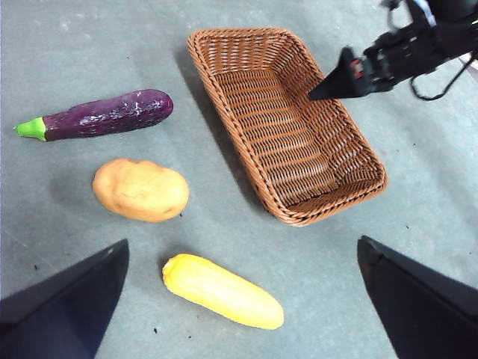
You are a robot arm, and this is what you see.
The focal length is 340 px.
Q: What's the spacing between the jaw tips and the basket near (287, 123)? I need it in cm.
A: 40.8 cm
